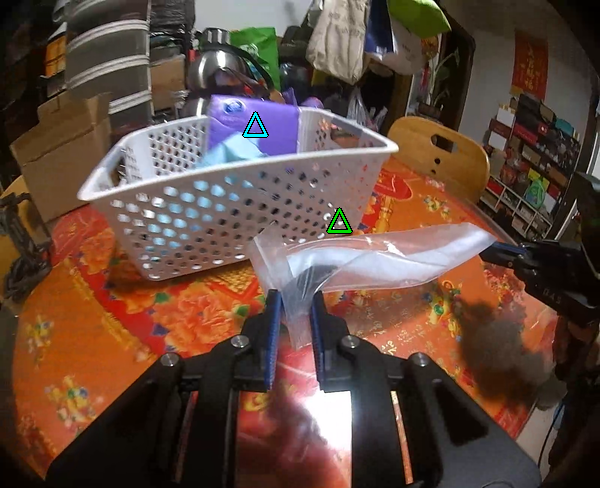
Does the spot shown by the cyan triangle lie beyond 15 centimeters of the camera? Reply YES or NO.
YES
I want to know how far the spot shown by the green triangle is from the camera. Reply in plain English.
In camera coordinates, the spot shown by the green triangle has a depth of 25.2 centimeters.
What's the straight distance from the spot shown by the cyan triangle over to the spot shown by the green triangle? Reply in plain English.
A string stretched from the spot shown by the cyan triangle to the spot shown by the green triangle would measure 15.5 centimeters.
